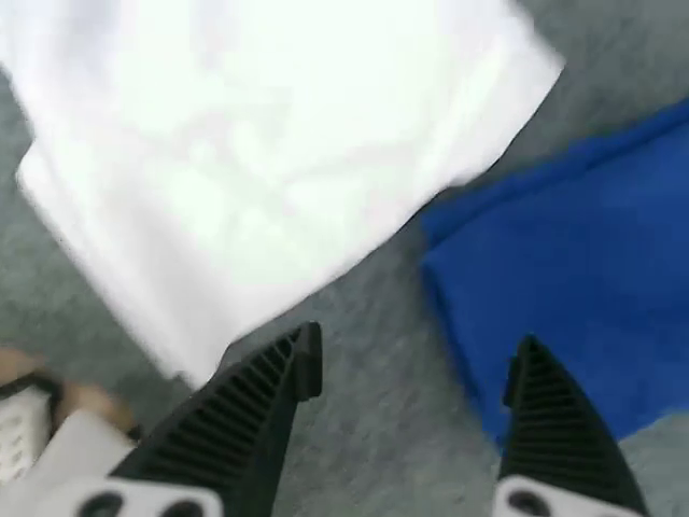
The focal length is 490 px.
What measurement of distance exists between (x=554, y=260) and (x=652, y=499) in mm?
202

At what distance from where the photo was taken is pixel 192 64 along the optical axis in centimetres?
19.7

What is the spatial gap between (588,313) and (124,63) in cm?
23.1

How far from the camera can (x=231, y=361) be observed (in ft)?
0.762

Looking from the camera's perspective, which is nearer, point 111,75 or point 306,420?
point 111,75

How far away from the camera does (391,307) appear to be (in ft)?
0.792

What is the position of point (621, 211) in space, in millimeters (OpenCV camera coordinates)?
(129, -20, 226)

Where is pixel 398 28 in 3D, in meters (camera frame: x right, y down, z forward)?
(0.024, -0.095, 0.207)

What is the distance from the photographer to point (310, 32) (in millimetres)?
202

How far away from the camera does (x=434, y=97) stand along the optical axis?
8.55 inches

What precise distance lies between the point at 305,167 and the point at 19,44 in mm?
118

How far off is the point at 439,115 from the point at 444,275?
0.235 ft

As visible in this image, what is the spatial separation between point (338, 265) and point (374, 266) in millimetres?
17

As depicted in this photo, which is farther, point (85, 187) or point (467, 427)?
point (467, 427)

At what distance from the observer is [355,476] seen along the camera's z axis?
263 millimetres

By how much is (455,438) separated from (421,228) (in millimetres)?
122

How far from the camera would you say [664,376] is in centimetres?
23.8

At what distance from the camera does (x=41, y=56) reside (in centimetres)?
18.9

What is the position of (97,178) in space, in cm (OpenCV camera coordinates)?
(-10.0, -3.1, 20.2)

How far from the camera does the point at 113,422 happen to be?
23.4cm
